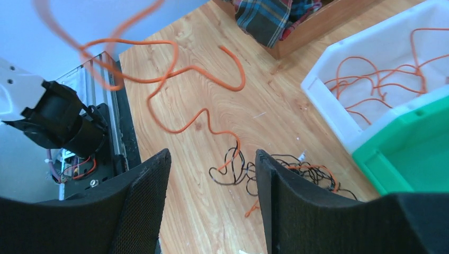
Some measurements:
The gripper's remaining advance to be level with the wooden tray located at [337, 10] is 12.3 inches.
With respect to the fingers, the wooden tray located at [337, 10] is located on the right.
